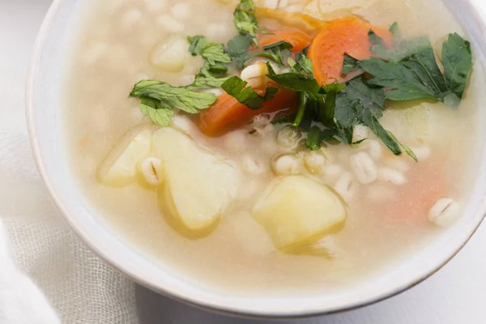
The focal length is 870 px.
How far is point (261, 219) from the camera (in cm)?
22.6
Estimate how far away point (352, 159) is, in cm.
23.5
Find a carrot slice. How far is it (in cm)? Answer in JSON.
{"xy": [240, 112], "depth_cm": 23.7}
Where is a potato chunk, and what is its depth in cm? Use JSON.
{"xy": [193, 181], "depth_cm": 22.6}
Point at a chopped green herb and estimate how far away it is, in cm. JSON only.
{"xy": [421, 70], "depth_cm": 24.7}
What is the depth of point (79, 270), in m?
0.251
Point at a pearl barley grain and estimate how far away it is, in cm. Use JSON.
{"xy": [444, 212], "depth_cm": 22.5}
